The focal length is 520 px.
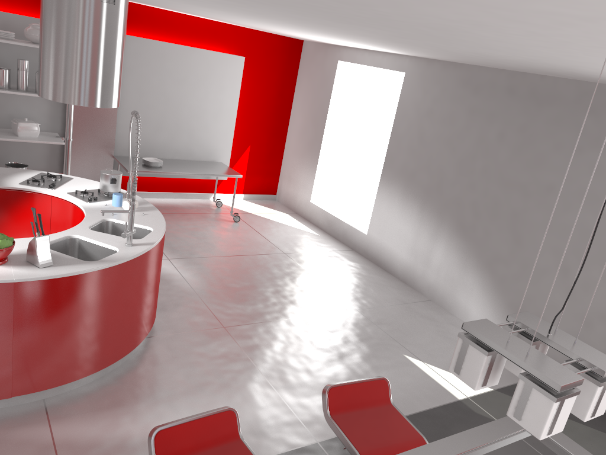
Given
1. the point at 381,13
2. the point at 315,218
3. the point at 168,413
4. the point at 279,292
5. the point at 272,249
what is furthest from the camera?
the point at 315,218

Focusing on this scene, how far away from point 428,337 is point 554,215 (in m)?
1.63

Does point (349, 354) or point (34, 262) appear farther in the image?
point (349, 354)

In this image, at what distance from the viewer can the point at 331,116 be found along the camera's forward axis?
25.3 feet

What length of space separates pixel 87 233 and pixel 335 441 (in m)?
2.24

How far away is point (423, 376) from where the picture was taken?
14.6 feet

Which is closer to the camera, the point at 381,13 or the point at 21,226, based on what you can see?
the point at 381,13

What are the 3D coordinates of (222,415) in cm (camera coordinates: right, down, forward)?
(-34, 81, 225)

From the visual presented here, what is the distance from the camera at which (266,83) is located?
807 centimetres

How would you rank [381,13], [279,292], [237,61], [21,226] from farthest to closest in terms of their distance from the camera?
[237,61], [279,292], [21,226], [381,13]

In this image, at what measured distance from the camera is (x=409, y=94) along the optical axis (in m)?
6.29

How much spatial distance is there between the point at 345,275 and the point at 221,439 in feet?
13.6

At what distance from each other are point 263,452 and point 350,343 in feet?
5.47

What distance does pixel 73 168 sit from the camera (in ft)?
21.9

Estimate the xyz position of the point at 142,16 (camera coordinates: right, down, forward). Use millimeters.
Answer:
(-2082, -2726, 6801)

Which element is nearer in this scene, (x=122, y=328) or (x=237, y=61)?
(x=122, y=328)

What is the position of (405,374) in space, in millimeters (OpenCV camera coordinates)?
(865, 1239, 4421)

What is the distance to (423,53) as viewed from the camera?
5269 mm

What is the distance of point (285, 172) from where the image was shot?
8643mm

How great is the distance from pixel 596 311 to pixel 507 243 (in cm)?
103

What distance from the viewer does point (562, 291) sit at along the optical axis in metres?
4.74

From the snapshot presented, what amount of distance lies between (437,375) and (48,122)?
17.4ft

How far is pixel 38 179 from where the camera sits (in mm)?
4692
